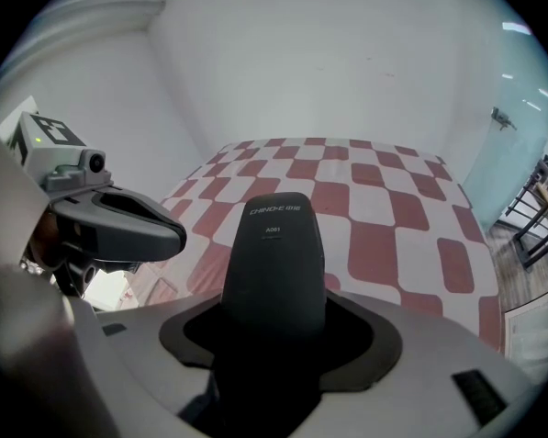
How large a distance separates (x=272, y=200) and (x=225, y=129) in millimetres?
1282

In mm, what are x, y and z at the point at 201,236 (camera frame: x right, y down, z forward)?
(-132, 31, 235)

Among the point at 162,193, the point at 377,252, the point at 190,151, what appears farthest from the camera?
the point at 190,151

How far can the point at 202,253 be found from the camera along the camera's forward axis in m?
0.209

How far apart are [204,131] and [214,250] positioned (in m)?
1.398

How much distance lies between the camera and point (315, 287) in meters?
0.077

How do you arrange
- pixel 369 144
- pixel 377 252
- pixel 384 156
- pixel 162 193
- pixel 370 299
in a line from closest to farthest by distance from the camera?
pixel 370 299 < pixel 377 252 < pixel 384 156 < pixel 369 144 < pixel 162 193

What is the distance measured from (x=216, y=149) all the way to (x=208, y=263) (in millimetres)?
1397

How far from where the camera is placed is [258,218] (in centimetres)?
10.8

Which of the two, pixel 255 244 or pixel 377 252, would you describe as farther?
pixel 377 252

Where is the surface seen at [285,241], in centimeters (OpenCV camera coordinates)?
(0.8, 1.5, 9.6)

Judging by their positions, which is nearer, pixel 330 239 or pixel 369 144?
pixel 330 239

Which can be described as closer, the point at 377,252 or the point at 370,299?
the point at 370,299

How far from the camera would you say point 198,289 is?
0.558ft

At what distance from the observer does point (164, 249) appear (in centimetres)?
8.4

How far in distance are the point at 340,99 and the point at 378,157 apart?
0.677 meters

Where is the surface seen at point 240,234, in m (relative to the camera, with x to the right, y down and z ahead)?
(-0.026, 0.012, 0.106)

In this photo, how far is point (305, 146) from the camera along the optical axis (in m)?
0.379

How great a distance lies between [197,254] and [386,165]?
427 mm

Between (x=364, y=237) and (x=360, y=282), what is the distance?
0.063 metres

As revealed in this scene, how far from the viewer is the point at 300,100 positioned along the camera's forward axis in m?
0.718

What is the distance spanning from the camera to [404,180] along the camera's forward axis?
0.704ft

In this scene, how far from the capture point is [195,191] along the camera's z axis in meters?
0.351
